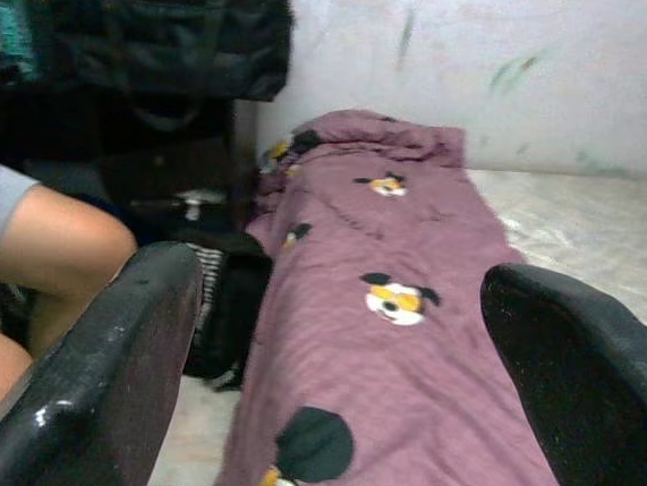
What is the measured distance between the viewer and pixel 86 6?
0.829 m

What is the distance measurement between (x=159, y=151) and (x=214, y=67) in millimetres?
226

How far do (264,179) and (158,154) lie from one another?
39.3cm

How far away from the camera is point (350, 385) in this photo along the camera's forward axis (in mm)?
578

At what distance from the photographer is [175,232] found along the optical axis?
3.457 feet

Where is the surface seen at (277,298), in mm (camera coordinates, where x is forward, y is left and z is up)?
(810, 83, -98)

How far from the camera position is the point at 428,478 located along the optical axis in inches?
18.23

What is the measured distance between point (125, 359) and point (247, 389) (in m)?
0.818

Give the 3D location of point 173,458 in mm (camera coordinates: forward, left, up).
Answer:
(931, 308, -442)

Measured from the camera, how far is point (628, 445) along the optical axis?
0.201ft

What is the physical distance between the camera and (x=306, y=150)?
1.280 meters

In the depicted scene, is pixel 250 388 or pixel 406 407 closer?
pixel 406 407

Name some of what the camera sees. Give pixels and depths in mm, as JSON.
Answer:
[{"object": "blanket", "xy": [392, 339], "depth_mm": 665}]

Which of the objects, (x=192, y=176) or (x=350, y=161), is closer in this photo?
(x=192, y=176)

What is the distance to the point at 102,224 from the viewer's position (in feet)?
2.131

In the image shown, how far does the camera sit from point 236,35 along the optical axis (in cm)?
86.5

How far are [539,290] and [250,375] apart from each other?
32.97 inches

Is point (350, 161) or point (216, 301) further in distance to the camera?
point (350, 161)
